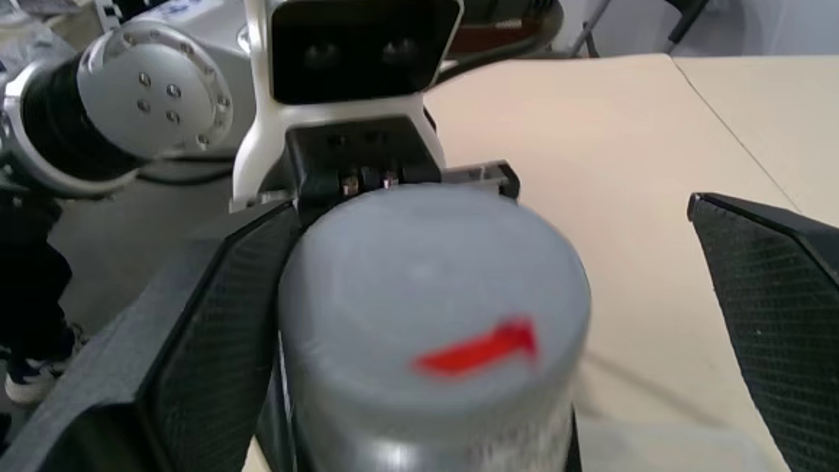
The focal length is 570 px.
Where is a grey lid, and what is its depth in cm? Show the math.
Position in the image: (436, 293)
Edge pixels: (278, 302), (588, 307)
Apparent size = sqrt((588 - 278)**2 + (307 - 302)**2) = 310 px
Actual size ~ 4.6 cm
Depth = focal length * actual size / apparent size = 570 * 4.6 / 310 = 8.5 cm
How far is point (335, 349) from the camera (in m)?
0.077
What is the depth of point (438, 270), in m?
0.087
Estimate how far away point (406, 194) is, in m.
0.103
